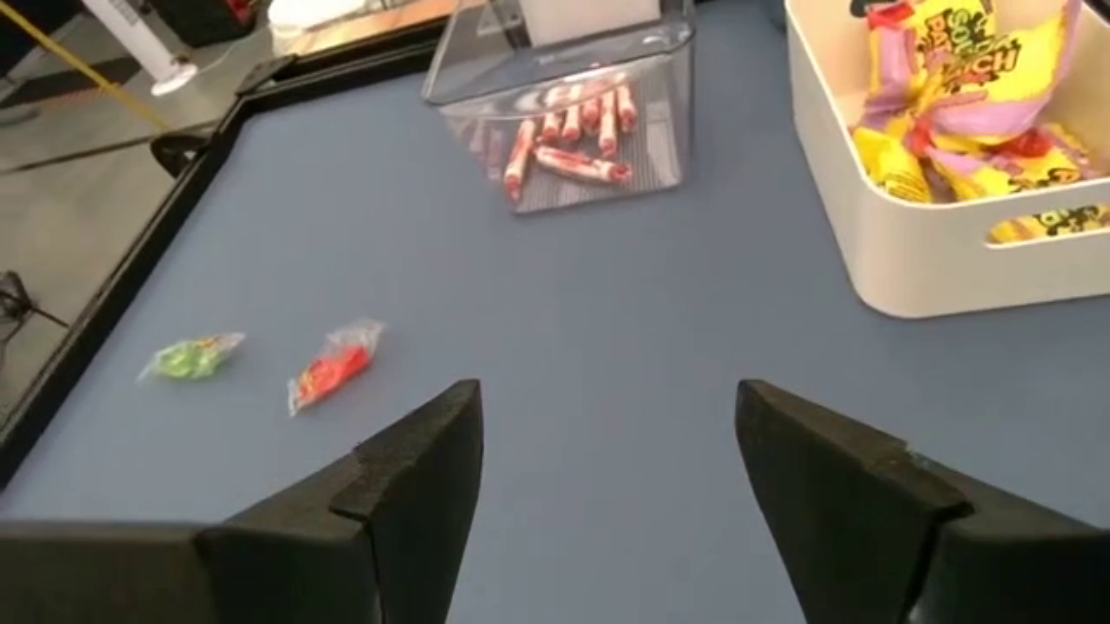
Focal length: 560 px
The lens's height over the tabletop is 25cm.
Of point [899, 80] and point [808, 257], point [808, 257] is lower.
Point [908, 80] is 3cm above the tabletop.
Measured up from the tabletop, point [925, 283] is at 3cm.
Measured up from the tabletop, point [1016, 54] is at 6cm.
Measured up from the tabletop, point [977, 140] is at 4cm.
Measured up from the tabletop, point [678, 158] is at 2cm.
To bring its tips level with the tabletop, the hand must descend 15cm.
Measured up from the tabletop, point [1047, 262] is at 4cm.
